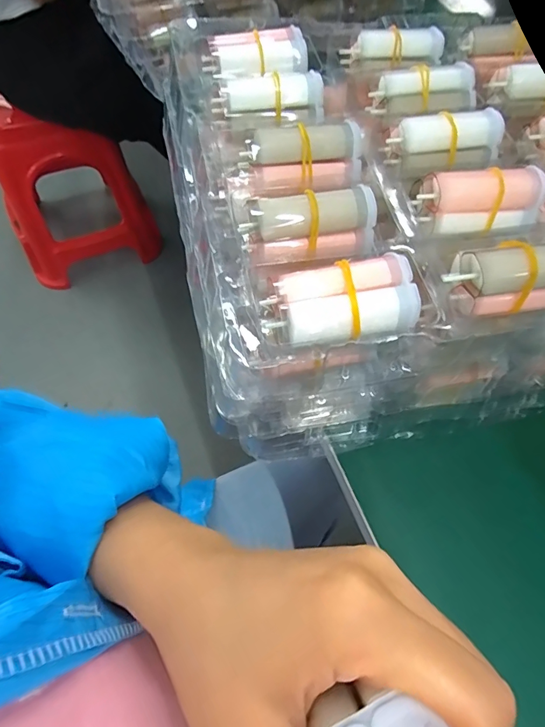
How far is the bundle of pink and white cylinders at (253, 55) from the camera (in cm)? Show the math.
Edge pixels: (211, 55), (307, 48)
True span ~ 6.5 cm
Span in the image = sqrt((307 - 211)**2 + (55 - 48)**2) = 96 px
Focal length ~ 420 px
Depth = focal length * true span / span in the image = 420 * 6.5 / 96 = 28.4 cm
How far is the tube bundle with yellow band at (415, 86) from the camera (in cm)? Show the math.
Edge pixels: (369, 94), (475, 85)
True span ~ 7.0 cm
Span in the image = sqrt((475 - 369)**2 + (94 - 85)**2) = 106 px
Depth = focal length * true span / span in the image = 420 * 7.0 / 106 = 27.7 cm
